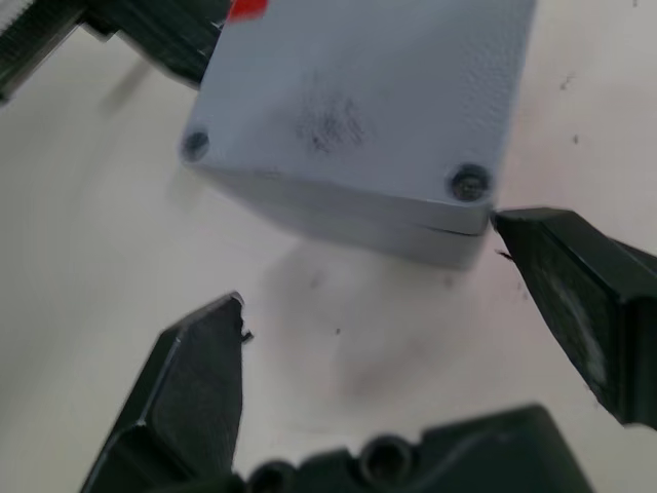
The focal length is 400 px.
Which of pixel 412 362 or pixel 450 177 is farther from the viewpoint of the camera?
pixel 412 362

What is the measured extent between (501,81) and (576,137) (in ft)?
0.203

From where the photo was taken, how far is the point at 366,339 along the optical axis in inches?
4.68

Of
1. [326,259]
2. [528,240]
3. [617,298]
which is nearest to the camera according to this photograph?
[617,298]

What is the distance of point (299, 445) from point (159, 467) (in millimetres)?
53

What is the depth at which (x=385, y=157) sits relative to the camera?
0.255 ft

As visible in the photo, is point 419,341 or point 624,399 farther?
point 419,341

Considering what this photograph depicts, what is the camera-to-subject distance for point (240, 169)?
0.281ft

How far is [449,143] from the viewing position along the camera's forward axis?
0.076 meters

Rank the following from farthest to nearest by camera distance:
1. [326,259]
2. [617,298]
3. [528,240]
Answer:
[326,259], [528,240], [617,298]

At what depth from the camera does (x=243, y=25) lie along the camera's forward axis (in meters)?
0.096

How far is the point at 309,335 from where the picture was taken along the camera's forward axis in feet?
0.396

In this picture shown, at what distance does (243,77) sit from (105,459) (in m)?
0.078

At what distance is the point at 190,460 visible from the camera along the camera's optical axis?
0.069 m

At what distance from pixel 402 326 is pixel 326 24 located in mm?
82

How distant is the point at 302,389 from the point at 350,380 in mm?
14

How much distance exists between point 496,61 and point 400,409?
0.293 feet

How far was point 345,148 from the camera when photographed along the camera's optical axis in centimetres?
8.0

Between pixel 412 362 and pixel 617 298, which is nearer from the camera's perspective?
pixel 617 298

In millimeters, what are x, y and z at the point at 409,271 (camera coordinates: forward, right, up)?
(124, 25, -9)

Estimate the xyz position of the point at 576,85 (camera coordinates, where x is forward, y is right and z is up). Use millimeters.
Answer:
(126, 79, 50)

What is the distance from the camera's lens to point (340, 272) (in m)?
0.126

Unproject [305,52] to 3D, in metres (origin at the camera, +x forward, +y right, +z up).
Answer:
(0.088, -0.005, 0.042)
